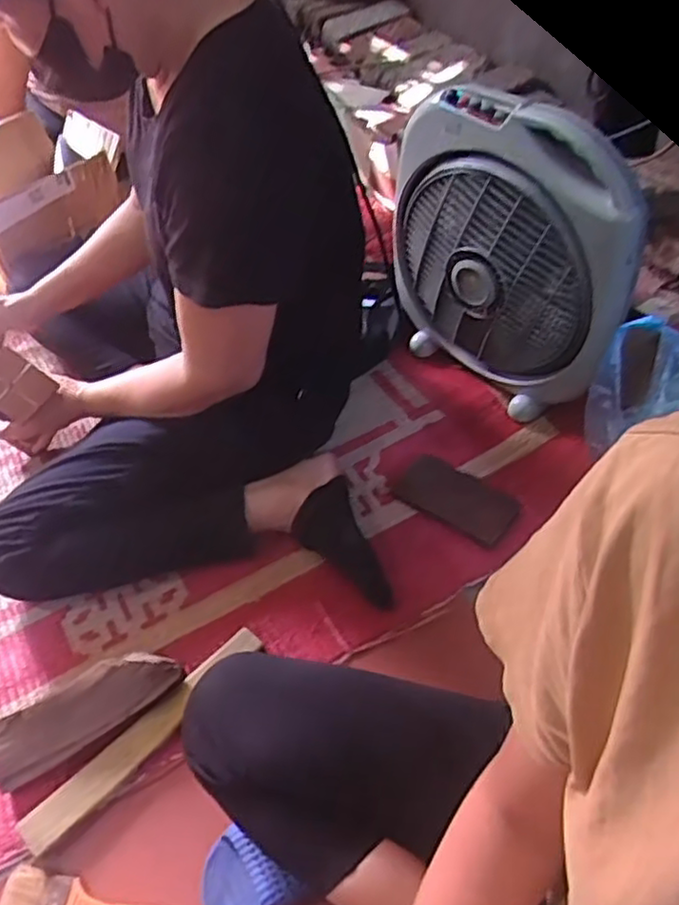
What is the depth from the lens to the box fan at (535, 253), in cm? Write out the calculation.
Edge pixels: (520, 96), (520, 423)
Actual span across the view ≈ 43.6 cm
Span in the image = 423 − 96 = 327 px
Focal length ≈ 710 px
Depth = focal length × actual span / span in the image = 710 × 43.6 / 327 = 94.7 cm
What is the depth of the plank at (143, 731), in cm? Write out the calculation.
Edge pixels: (24, 846), (259, 640)
Actual span across the view ≈ 32.1 cm
Span in the image = √((259 − 24)² + (846 − 640)²) = 313 px
Depth = focal length × actual span / span in the image = 710 × 32.1 / 313 = 72.8 cm
